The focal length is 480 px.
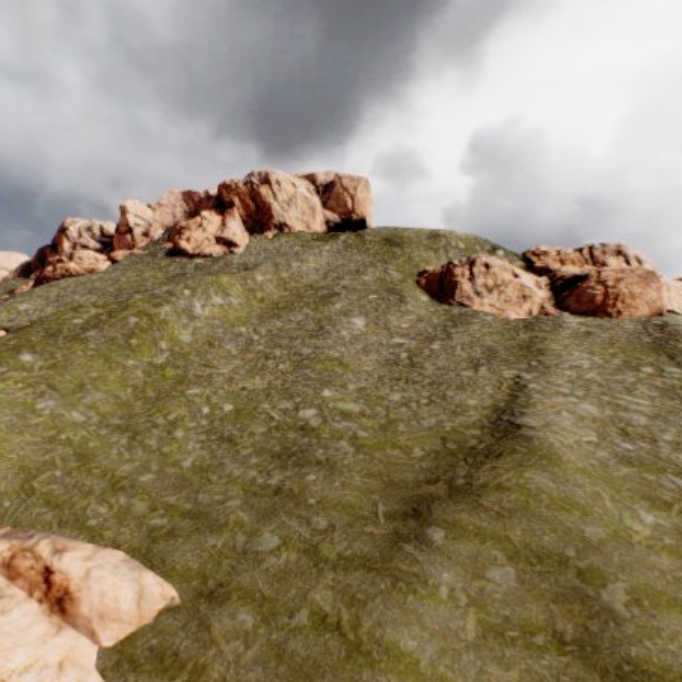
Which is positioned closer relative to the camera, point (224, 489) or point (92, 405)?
point (224, 489)

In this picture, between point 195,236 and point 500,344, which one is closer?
point 500,344

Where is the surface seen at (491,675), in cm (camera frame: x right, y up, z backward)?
(409, -916, -1280)

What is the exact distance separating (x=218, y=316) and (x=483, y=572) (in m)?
35.5

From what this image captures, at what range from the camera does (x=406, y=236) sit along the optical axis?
266 feet

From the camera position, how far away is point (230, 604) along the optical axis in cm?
1510

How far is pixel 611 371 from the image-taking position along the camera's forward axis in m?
35.3

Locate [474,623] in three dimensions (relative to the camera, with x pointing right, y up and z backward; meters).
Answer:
(4.05, -8.66, -14.40)

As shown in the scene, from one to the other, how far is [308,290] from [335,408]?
27.8 m

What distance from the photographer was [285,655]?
12.9 m

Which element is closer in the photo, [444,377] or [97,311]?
[444,377]

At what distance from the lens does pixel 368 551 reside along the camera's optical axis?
1755 centimetres

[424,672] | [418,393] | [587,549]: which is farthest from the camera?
[418,393]

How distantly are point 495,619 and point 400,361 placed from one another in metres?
26.3

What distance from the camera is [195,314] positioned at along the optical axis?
44.4m

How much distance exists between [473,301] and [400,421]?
29166 millimetres

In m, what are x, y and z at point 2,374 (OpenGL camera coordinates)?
(-21.76, -2.16, -28.94)

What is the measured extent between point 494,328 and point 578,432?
21944 mm

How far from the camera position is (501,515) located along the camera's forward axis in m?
19.1

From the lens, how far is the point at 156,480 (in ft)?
77.9

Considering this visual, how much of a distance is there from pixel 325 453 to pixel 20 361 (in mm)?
22216

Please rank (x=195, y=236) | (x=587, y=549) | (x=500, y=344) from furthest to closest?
(x=195, y=236) > (x=500, y=344) > (x=587, y=549)

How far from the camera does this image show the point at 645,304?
49.0 m
